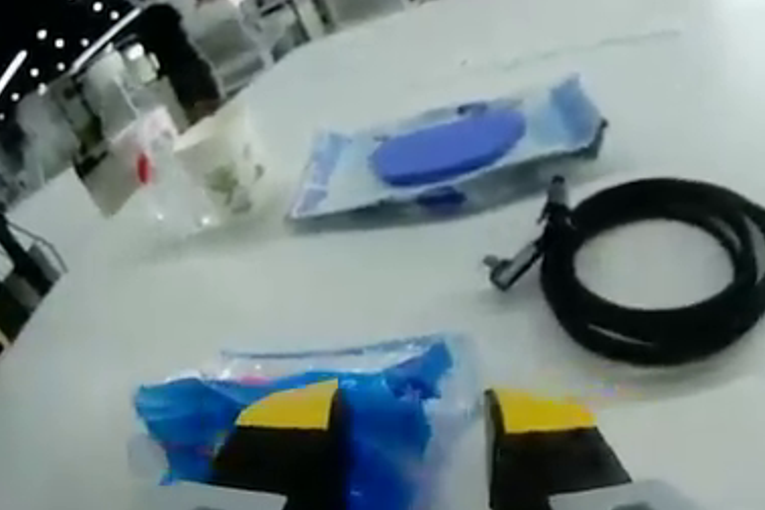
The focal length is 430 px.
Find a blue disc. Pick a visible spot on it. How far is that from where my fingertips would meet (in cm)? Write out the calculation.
Where the fingertips would meet: at (449, 376), depth ≈ 12.8 cm
Blue disc: at (423, 158), depth ≈ 27.9 cm
Forward = object depth − fingertip depth = 27.9 − 12.8 = 15.1 cm
Right of the fingertips ≈ -0.4 cm
Down from the fingertips ≈ -8.3 cm
Distance = √(forward² + right² + down²) = √(15.1² + (-0.4)² + (-8.3)²) = 17.2 cm
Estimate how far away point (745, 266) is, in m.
0.129
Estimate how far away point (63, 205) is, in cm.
150.5
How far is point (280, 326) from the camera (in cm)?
21.1
